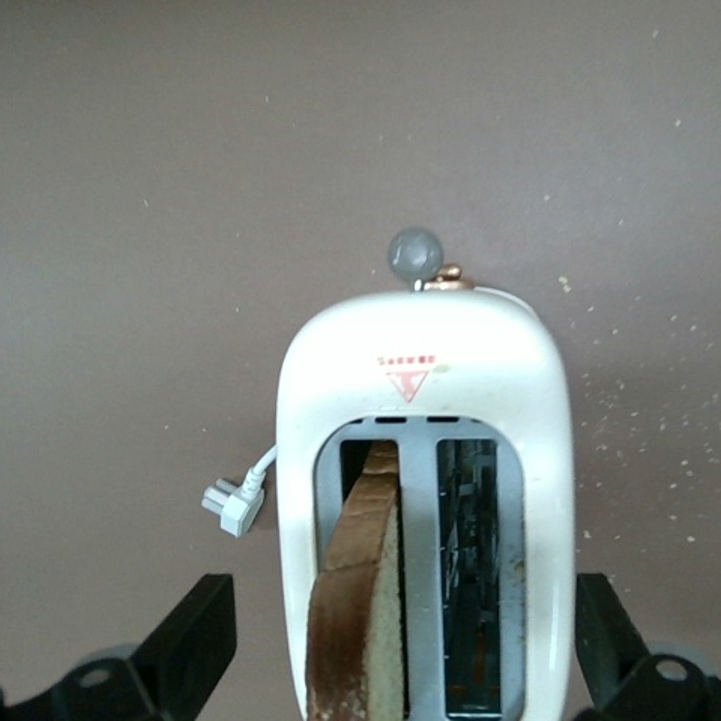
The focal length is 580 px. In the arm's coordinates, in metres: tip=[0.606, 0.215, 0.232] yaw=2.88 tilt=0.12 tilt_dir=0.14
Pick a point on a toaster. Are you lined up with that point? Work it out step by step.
Toaster: pixel (425, 361)
Going straight down, the gripper lands at: (442, 485)
Offset right in the image: about -0.004 m
Offset up in the image: about 0.055 m
Image right, in the arm's axes = (cos(yaw), sin(yaw)) = (cos(2.88), sin(2.88)) = (-0.966, 0.259)
Image up, in the arm's axes = (-sin(yaw), cos(yaw)) = (-0.259, -0.966)
Move = offset right * image right + offset up * image up = -0.004 * (-0.966, 0.259) + 0.055 * (-0.259, -0.966) = (-0.010, -0.054) m
Target = tip + move = (0.606, 0.215) + (-0.010, -0.054) = (0.596, 0.161) m
Length of the move = sqrt((-0.010)^2 + (-0.054)^2) = 0.055 m
Lined up (within 0.02 m)? 0.055 >= 0.02, so no
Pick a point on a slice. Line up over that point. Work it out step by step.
Slice: pixel (358, 603)
Going straight down, the gripper lands at: (442, 485)
Offset right in the image: about -0.020 m
Offset up in the image: about -0.017 m
Image right, in the arm's axes = (cos(yaw), sin(yaw)) = (cos(2.88), sin(2.88)) = (-0.966, 0.259)
Image up, in the arm's axes = (-sin(yaw), cos(yaw)) = (-0.259, -0.966)
Move = offset right * image right + offset up * image up = -0.020 * (-0.966, 0.259) + (-0.017) * (-0.259, -0.966) = (0.024, 0.011) m
Target = tip + move = (0.606, 0.215) + (0.024, 0.011) = (0.630, 0.226) m
Length of the move = sqrt(0.024^2 + 0.011^2) = 0.026 m
Lined up already (within 0.02 m)? 0.026 >= 0.02, so no
